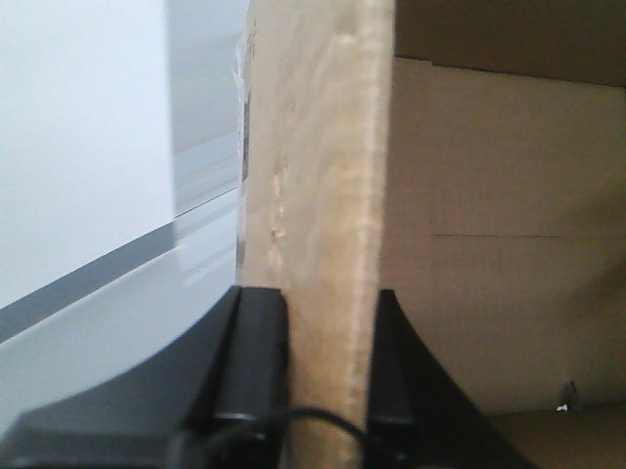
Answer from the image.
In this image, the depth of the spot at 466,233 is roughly 0.355 m.
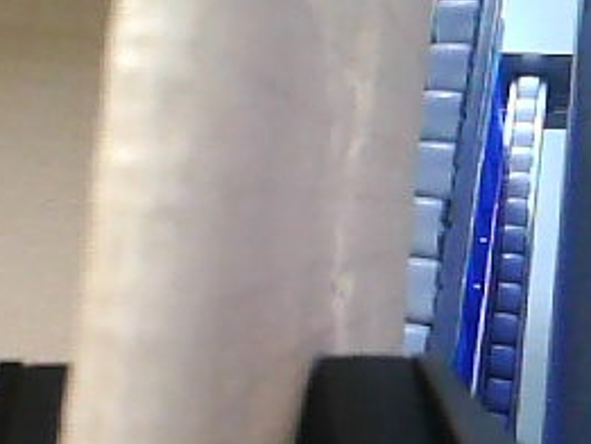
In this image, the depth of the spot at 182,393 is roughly 0.074 m.
